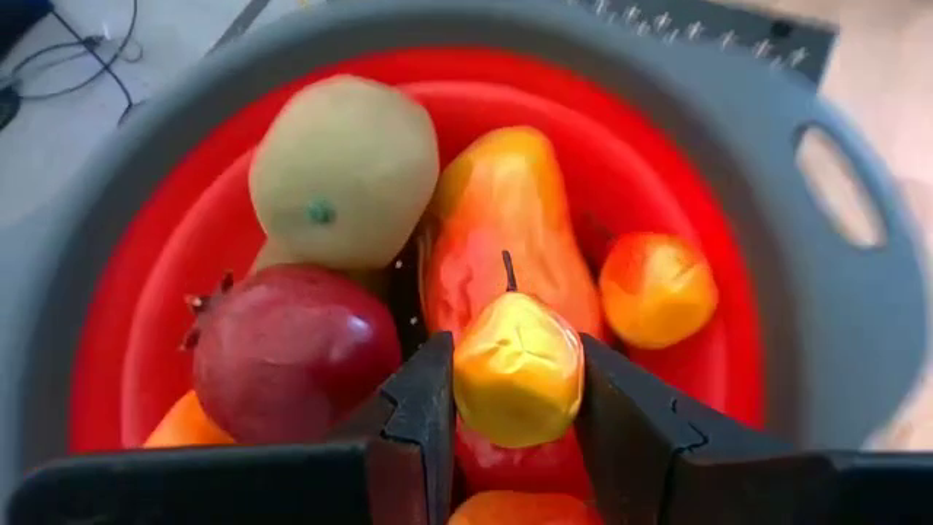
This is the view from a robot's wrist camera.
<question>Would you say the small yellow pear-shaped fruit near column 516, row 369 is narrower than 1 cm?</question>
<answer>nope</answer>
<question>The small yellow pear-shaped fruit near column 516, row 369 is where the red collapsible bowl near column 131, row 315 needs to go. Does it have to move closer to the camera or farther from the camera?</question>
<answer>closer</answer>
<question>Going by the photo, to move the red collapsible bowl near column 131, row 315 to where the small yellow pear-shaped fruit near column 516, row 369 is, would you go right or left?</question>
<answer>right</answer>
